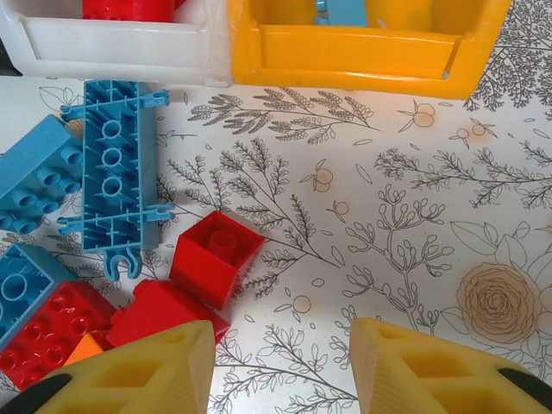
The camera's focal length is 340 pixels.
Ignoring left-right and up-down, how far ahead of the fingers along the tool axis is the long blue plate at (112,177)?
9.1 cm more.
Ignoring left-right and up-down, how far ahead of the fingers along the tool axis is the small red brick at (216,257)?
5.8 cm more.
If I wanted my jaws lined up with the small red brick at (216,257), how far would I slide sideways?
Estimate: 2.9 cm left.
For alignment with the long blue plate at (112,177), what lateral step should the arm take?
About 8.4 cm left, I think.
